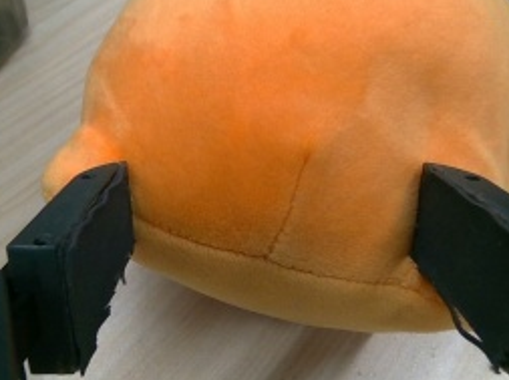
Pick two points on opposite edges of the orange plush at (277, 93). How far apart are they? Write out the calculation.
Actual size ≈ 8.1 cm
Edges: (114, 23), (438, 162)
Apparent size = √((438 − 114)² + (162 − 23)²) = 353 px
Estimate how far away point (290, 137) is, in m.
0.087
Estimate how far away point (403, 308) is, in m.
0.093
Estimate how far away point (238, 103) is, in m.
0.089
